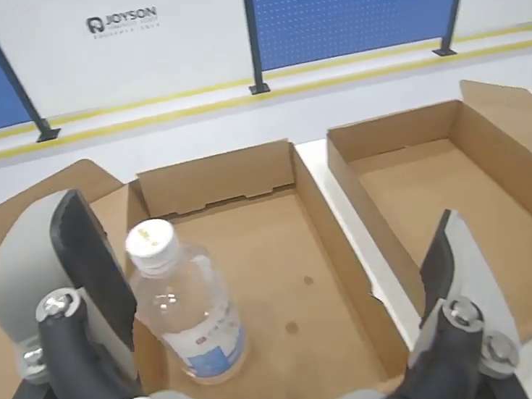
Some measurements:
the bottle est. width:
6.0 cm
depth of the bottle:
22.7 cm
